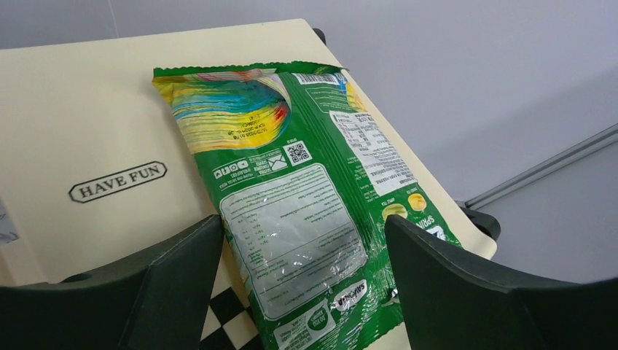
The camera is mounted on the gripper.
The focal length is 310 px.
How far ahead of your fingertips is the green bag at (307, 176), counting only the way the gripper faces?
2.3 centimeters

